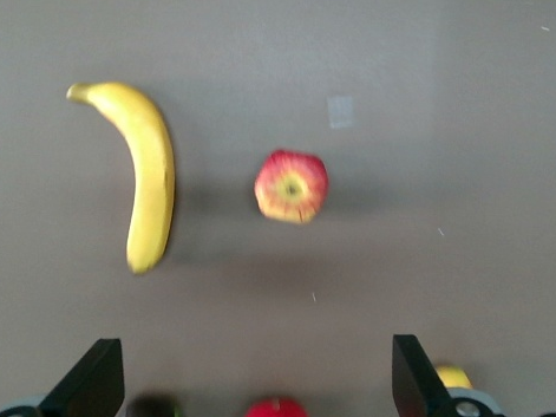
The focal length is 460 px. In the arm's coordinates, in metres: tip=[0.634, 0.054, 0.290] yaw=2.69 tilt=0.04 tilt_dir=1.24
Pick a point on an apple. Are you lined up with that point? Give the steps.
Apple: pixel (292, 186)
Spot straight below the gripper: (276, 210)
Gap right in the image: about 0.014 m
Gap up in the image: about 0.022 m
Image right, in the arm's axes = (cos(yaw), sin(yaw)) = (cos(2.69), sin(2.69)) = (-0.900, 0.436)
Image up, in the arm's axes = (-sin(yaw), cos(yaw)) = (-0.436, -0.900)
Move = gap right * image right + gap up * image up = 0.014 * (-0.900, 0.436) + 0.022 * (-0.436, -0.900) = (-0.022, -0.014) m
Goal = tip + move = (0.634, 0.054) + (-0.022, -0.014) = (0.612, 0.040) m
Length of the move = sqrt((-0.022)^2 + (-0.014)^2) = 0.026 m
Lined up (within 0.02 m)? 0.026 >= 0.02, so no
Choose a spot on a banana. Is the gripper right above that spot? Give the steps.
Banana: pixel (151, 175)
Spot straight below the gripper: (276, 210)
Gap right in the image: about -0.116 m
Gap up in the image: about 0.030 m
Image right, in the arm's axes = (cos(yaw), sin(yaw)) = (cos(2.69), sin(2.69)) = (-0.900, 0.436)
Image up, in the arm's axes = (-sin(yaw), cos(yaw)) = (-0.436, -0.900)
Move = gap right * image right + gap up * image up = -0.116 * (-0.900, 0.436) + 0.030 * (-0.436, -0.900) = (0.091, -0.078) m
Goal = tip + move = (0.634, 0.054) + (0.091, -0.078) = (0.725, -0.024) m
Length of the move = sqrt(0.091^2 + (-0.078)^2) = 0.120 m
Lined up (within 0.02 m)? 0.120 >= 0.02, so no
